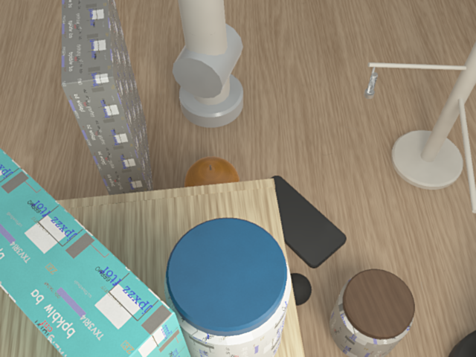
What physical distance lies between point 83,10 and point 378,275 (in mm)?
456

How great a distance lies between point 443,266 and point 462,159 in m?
0.186

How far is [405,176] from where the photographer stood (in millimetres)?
792

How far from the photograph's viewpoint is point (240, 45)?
80.7cm

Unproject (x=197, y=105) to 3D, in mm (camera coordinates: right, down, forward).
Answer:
(-67, -120, 845)

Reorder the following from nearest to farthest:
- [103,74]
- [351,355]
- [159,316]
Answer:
[159,316] → [103,74] → [351,355]

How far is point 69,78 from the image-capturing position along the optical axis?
522 millimetres

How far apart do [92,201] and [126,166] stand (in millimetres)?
128

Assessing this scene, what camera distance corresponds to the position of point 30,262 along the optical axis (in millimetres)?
324

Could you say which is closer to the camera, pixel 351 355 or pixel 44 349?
pixel 44 349

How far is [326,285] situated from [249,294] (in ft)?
1.304

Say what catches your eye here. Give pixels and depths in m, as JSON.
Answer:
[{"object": "bolt", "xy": [370, 90], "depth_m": 0.641}, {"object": "jar", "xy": [228, 288], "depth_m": 0.339}]

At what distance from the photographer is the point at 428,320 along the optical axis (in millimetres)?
682

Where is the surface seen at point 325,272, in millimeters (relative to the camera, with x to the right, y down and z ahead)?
(123, 132, 721)

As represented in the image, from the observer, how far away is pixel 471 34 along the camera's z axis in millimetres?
978

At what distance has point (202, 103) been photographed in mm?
847

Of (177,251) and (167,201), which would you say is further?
(167,201)

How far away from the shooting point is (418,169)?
2.609 feet
